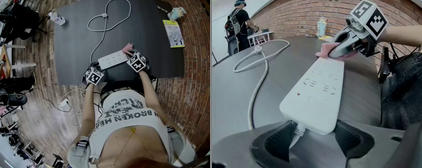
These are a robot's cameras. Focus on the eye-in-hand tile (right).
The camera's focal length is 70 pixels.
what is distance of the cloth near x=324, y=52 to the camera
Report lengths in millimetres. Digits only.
204
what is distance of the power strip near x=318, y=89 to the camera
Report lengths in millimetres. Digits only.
119
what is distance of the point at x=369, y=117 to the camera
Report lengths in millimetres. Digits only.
119
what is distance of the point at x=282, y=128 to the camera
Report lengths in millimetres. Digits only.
58
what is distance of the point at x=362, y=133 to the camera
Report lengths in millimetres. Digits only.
48
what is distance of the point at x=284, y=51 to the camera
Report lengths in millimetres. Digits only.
303
